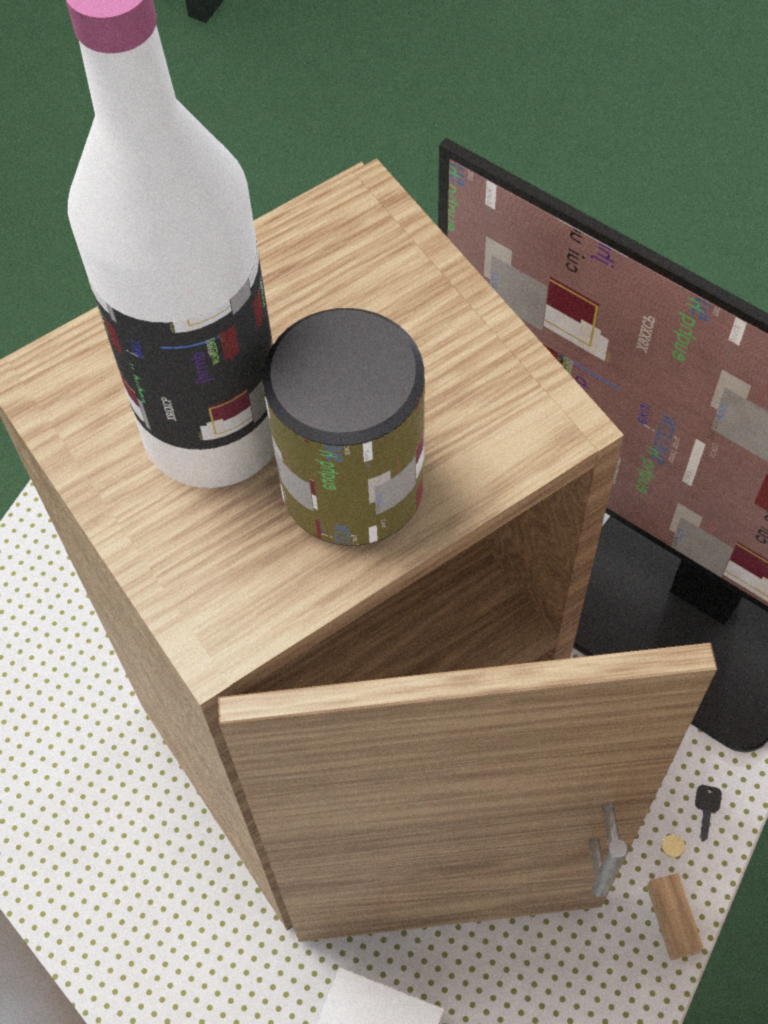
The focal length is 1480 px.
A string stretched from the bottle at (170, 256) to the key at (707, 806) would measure 0.786 metres.
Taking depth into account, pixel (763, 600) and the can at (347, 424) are 0.624 metres apart.
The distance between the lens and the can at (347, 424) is 0.657 metres.
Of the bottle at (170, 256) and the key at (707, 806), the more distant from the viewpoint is the key.
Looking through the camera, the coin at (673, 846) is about 1.200 metres away.
